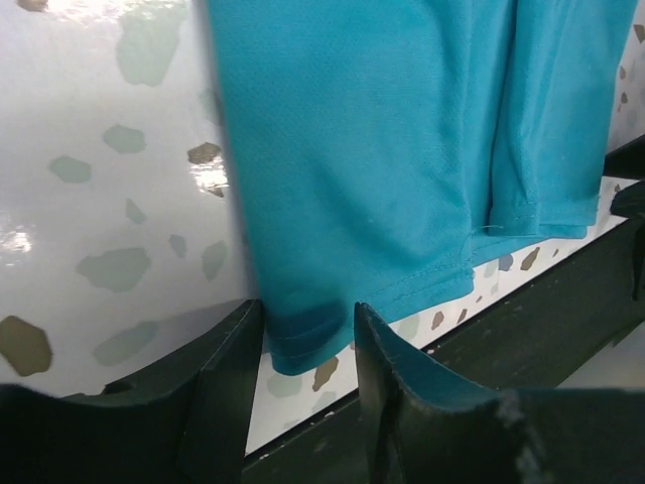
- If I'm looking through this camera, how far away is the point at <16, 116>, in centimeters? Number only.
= 9.8
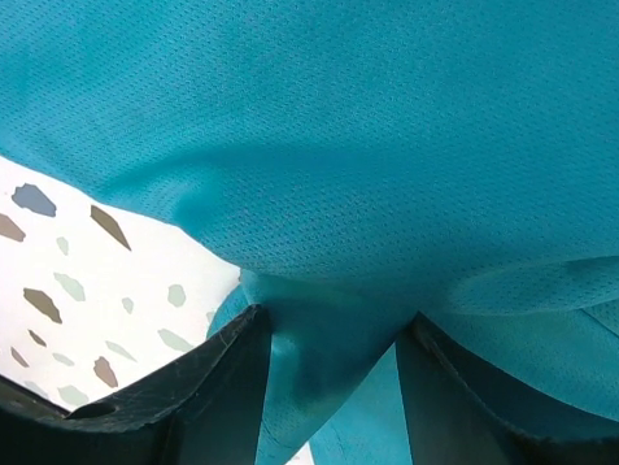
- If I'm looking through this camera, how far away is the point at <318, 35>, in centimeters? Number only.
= 11.1
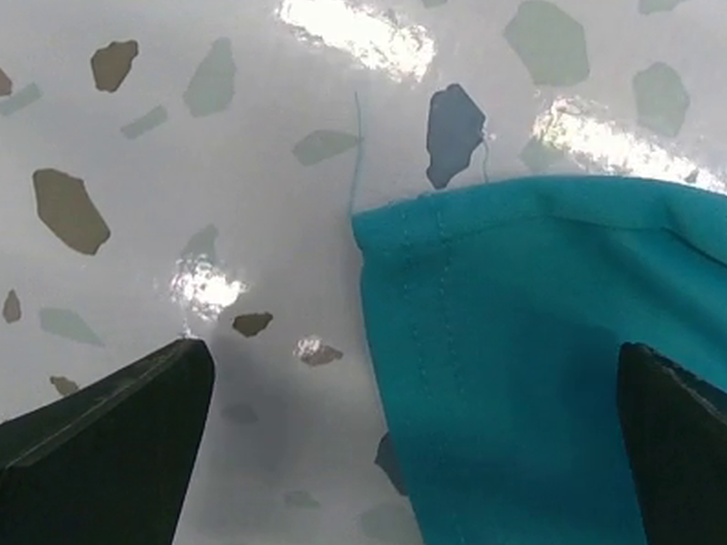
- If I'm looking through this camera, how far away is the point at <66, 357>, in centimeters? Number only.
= 16.8
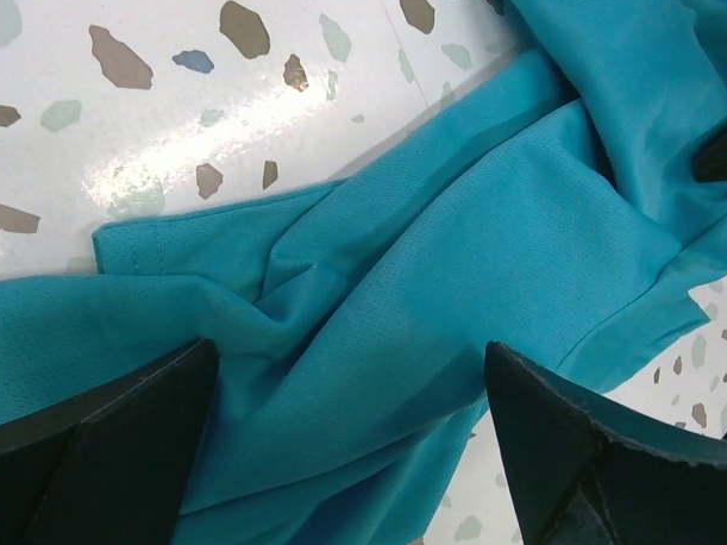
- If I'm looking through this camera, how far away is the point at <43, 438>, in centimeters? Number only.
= 7.3
